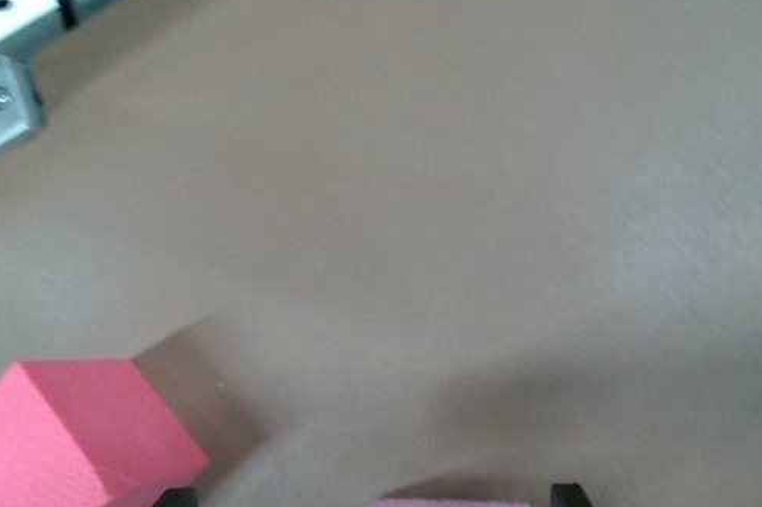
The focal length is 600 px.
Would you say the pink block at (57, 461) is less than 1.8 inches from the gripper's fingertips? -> no
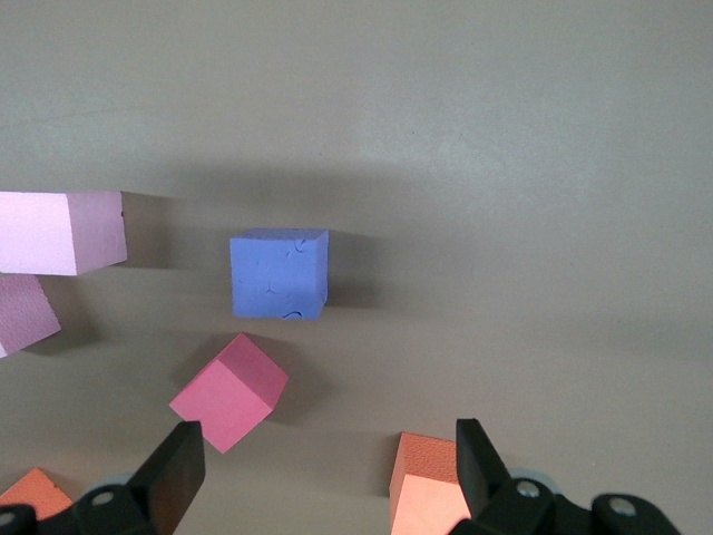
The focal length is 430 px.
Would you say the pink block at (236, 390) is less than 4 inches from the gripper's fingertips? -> no
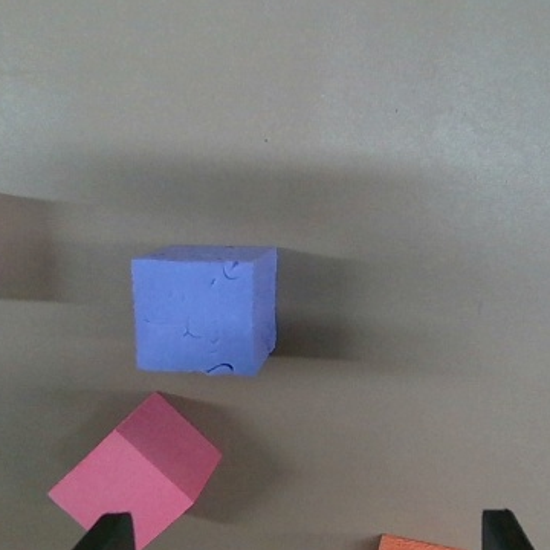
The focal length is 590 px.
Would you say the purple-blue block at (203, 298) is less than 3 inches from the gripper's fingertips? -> no
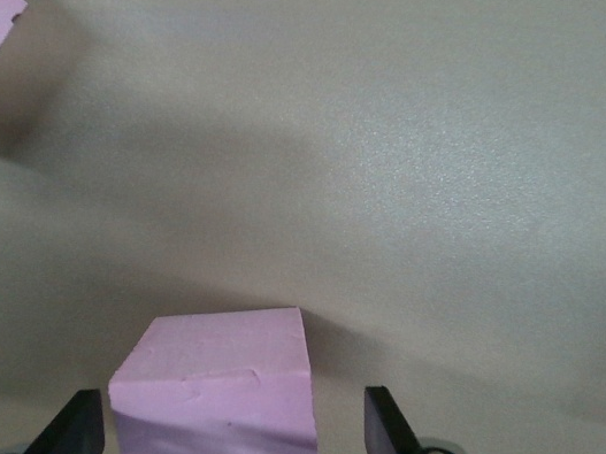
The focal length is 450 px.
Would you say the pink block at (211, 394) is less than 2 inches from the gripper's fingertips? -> yes
